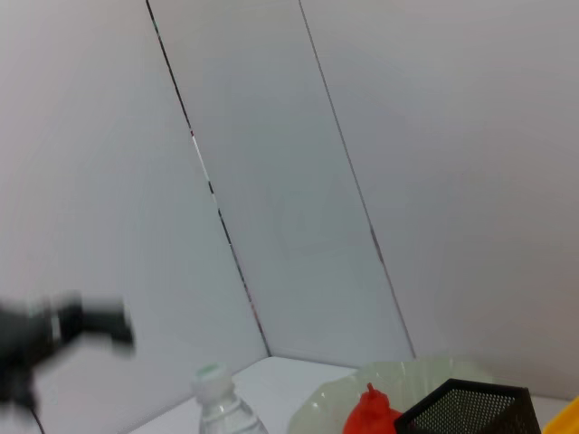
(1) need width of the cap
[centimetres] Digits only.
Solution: 3.0
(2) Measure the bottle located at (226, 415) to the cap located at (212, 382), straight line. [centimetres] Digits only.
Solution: 3.0
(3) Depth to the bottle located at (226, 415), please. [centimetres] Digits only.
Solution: 44.2
